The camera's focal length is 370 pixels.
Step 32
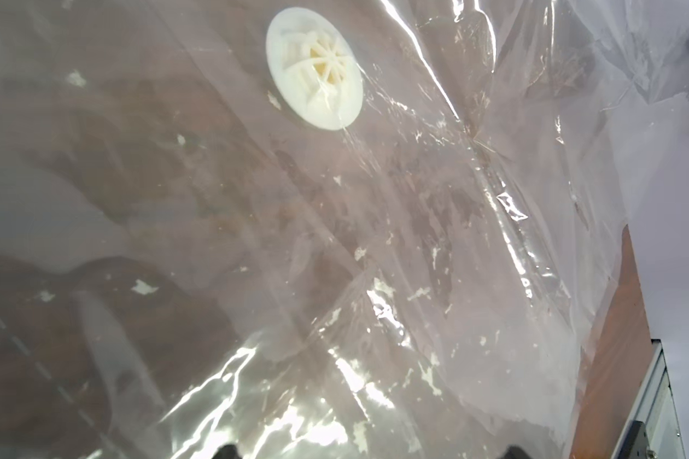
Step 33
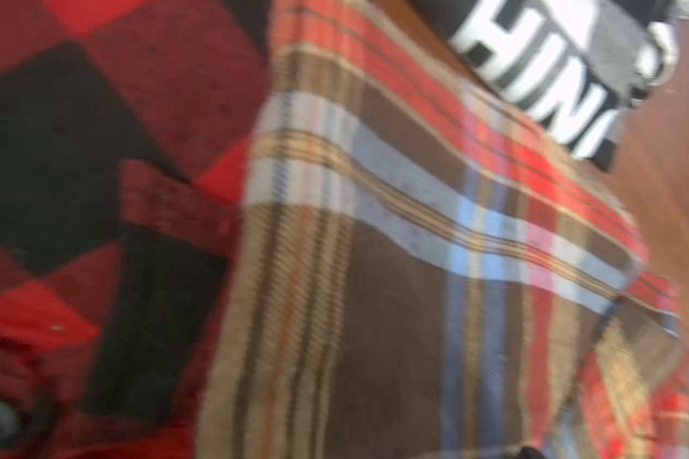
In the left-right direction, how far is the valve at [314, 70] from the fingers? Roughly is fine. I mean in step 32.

left 2 centimetres

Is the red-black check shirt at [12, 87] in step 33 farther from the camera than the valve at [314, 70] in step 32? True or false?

false

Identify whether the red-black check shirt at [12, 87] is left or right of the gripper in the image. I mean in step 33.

left

